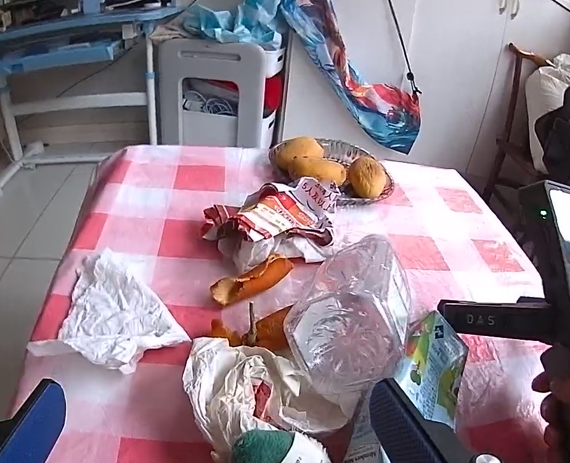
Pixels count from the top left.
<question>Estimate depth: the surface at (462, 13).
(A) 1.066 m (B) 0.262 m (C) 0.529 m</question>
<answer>A</answer>
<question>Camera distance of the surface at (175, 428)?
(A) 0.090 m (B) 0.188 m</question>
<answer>B</answer>
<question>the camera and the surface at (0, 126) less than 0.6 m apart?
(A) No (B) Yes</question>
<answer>A</answer>
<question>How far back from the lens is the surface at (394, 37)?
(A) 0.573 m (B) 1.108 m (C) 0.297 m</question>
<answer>B</answer>
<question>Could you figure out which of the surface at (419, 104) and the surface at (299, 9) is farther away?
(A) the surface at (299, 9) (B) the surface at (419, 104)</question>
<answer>B</answer>
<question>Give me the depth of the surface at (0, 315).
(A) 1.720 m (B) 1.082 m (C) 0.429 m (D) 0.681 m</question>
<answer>D</answer>
